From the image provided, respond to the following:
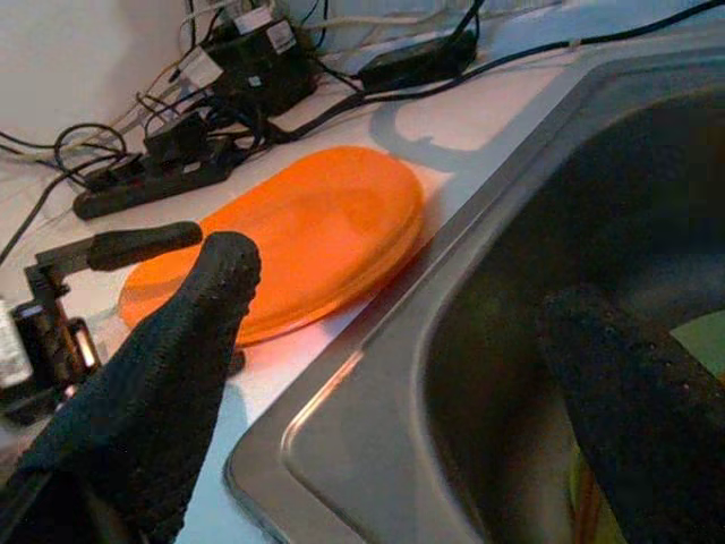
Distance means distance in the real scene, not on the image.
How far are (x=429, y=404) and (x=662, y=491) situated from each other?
0.147 m

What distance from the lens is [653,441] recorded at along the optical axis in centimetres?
6.7

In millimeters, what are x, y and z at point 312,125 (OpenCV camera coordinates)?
(-59, -166, 530)

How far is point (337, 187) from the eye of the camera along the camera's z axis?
0.369m

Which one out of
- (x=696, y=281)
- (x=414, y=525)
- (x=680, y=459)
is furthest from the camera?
(x=696, y=281)

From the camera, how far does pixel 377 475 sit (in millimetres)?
181

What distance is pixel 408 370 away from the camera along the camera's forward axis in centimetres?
21.7

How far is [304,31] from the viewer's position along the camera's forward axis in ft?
2.145

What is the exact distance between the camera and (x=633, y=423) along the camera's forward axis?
71mm

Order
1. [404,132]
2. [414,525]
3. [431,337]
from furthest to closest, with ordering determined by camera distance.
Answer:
[404,132] → [431,337] → [414,525]

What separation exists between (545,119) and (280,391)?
0.922 ft

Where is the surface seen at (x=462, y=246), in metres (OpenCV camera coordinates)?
(0.060, -0.013, 0.272)

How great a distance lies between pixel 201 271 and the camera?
8.6 centimetres

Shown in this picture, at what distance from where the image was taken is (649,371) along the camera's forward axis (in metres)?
0.069

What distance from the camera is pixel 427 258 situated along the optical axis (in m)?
0.272

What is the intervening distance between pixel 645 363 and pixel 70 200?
0.749 metres

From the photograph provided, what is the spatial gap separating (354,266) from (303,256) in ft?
0.165

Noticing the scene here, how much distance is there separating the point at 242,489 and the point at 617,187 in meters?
0.313

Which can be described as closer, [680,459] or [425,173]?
[680,459]

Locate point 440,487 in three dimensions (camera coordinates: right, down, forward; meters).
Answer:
(0.029, 0.084, 0.172)

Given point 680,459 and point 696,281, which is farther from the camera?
point 696,281

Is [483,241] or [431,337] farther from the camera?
[483,241]

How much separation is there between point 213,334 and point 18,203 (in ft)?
2.459
